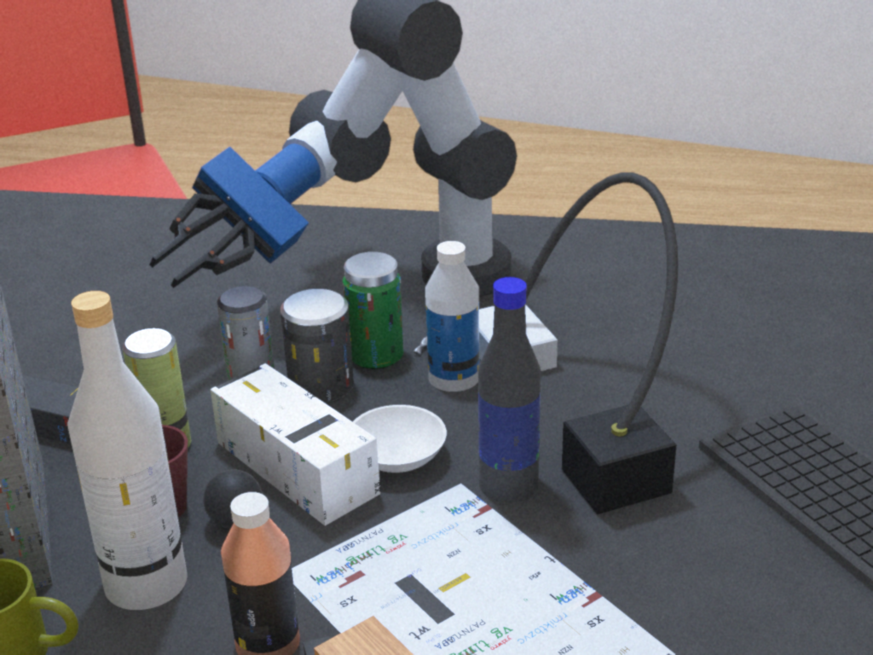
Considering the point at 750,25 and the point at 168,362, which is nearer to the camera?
the point at 168,362

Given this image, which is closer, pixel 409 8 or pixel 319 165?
pixel 409 8

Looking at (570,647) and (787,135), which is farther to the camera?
(787,135)

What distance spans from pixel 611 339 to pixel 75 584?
0.678 m

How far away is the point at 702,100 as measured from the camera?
3.940m

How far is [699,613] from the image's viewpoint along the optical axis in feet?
3.644

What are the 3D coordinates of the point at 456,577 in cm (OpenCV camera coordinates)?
(1.8, 23.0, 115.7)

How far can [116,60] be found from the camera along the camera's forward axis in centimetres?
283.6

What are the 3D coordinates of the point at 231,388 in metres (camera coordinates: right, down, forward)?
(-0.213, 0.063, 1.306)

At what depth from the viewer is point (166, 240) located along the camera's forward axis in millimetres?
1749

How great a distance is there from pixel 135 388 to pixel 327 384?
14.22 inches

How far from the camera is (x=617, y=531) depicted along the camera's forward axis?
3.957ft

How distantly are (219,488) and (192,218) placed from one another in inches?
27.54

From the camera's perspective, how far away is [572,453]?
49.22 inches

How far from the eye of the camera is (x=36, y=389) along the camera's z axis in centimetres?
137.2

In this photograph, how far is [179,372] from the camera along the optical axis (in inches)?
50.77

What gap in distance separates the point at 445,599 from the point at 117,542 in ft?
0.966
